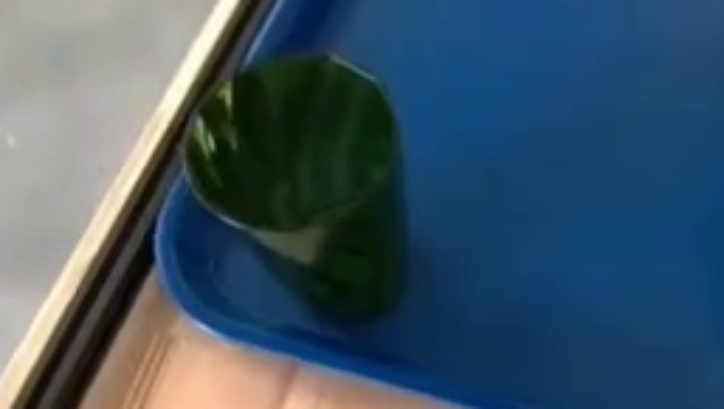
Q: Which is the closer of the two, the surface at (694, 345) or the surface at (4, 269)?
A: Between the surface at (694, 345) and the surface at (4, 269), the one more in the foreground is the surface at (694, 345).
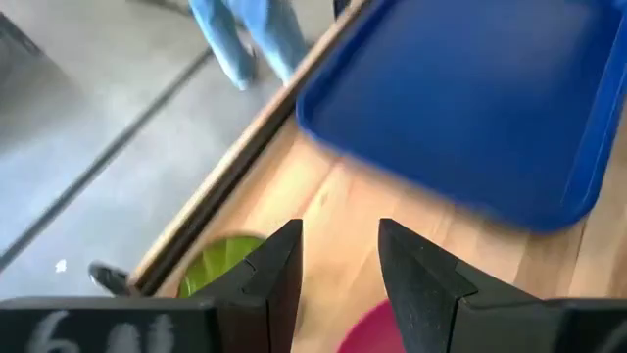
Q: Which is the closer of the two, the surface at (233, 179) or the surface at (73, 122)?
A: Between the surface at (233, 179) and the surface at (73, 122), the one more in the foreground is the surface at (233, 179).
